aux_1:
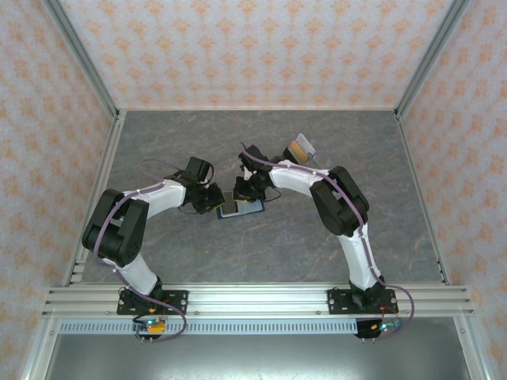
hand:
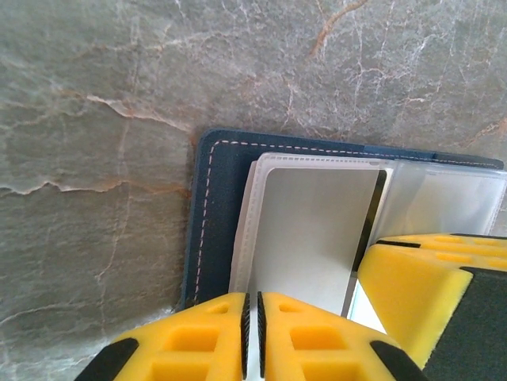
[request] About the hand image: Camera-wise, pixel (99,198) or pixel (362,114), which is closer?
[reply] pixel (99,198)
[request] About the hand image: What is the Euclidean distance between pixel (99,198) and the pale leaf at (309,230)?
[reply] 66 mm
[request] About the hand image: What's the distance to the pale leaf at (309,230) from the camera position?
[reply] 106 mm
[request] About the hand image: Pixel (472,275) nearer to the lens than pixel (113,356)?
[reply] no
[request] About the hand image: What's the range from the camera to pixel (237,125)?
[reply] 87 mm
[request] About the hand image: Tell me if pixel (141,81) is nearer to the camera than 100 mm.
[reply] yes
